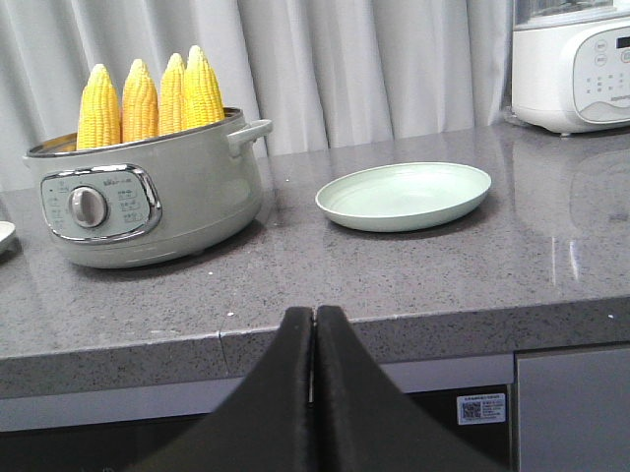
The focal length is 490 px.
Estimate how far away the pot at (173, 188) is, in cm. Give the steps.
True size ≈ 22.6 cm
Opposite edges: (44, 210), (259, 174)
Size in the image = √((259 - 44)² + (210 - 174)²) = 218 px
Distance from the camera = focal length × true size / size in the image = 490 × 22.6 / 218 = 50.8 cm
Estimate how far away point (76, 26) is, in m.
0.935
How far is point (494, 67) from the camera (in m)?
0.900
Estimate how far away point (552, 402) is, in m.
0.398
